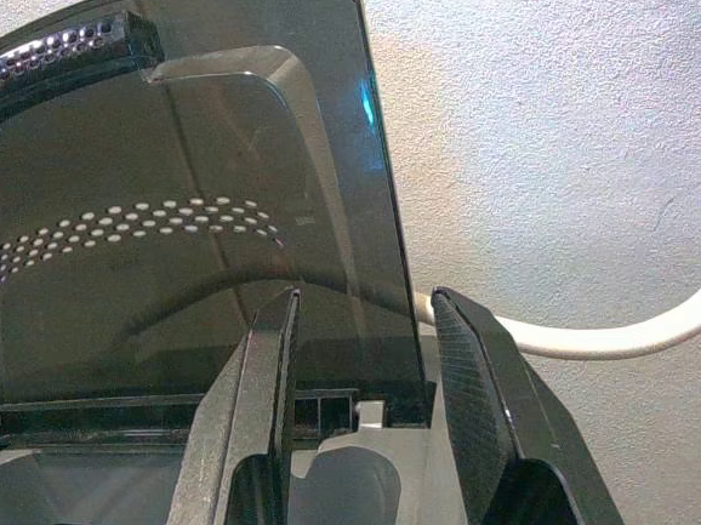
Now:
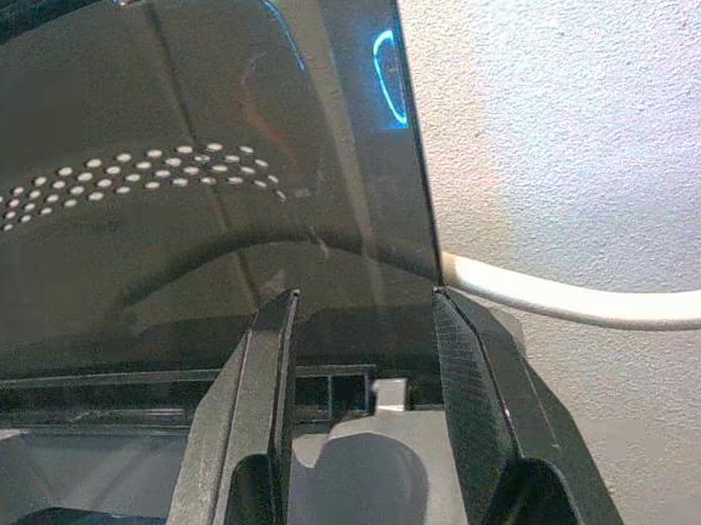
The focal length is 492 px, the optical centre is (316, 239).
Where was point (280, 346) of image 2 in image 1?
on the gripper
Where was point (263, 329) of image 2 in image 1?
on the gripper
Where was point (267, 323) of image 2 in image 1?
on the gripper
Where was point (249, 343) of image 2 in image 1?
on the gripper
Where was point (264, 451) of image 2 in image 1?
on the gripper
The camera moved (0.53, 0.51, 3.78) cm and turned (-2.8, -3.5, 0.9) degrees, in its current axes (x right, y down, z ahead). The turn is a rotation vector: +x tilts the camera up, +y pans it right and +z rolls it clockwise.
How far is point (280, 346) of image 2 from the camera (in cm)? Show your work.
Match in image 1: it moves with the camera, so can't triangulate
Depth ≈ 8.6 cm
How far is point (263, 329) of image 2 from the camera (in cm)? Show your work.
Match in image 1: it moves with the camera, so can't triangulate
Depth ≈ 8.9 cm
